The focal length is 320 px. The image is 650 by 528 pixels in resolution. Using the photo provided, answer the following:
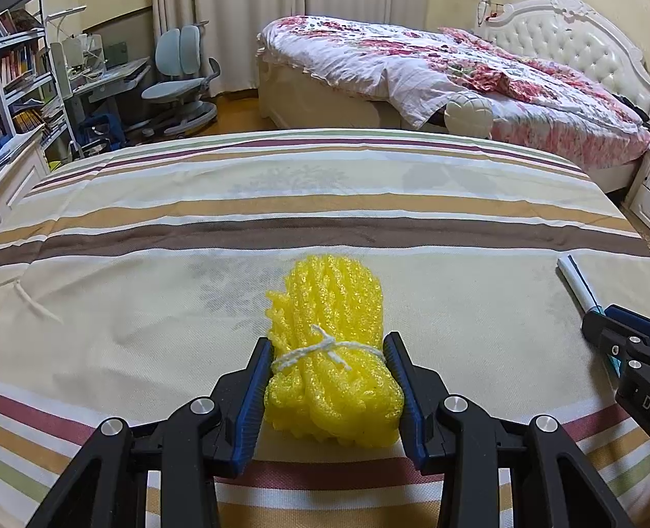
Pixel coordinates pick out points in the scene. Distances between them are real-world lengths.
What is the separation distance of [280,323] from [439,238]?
0.434 feet

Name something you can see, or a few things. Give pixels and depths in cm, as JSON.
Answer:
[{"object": "striped bed cover", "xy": [169, 308], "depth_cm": 15.7}, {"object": "wrapper", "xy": [576, 282], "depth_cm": 15.7}]

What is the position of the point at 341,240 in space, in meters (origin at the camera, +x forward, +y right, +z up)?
(0.195, 0.010, 0.014)

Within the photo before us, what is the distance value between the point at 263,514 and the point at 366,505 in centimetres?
3.9

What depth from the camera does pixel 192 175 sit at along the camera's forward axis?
10.20 inches

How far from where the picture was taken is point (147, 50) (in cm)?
180.0

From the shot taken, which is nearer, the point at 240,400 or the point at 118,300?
the point at 240,400

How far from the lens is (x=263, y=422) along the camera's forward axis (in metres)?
0.116

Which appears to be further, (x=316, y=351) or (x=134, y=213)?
(x=134, y=213)

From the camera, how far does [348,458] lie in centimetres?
10.6

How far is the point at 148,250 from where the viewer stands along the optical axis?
0.622 feet

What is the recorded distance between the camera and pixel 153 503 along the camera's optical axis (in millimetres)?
86

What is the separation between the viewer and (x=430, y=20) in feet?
7.658

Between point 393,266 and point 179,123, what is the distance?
2.254 metres

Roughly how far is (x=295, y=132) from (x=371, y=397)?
11.89 inches

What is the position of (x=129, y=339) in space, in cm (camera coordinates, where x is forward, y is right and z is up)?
(14.2, -10.5, -4.0)

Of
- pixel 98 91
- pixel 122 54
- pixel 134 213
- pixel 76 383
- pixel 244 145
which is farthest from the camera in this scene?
pixel 122 54

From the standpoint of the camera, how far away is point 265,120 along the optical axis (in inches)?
78.92
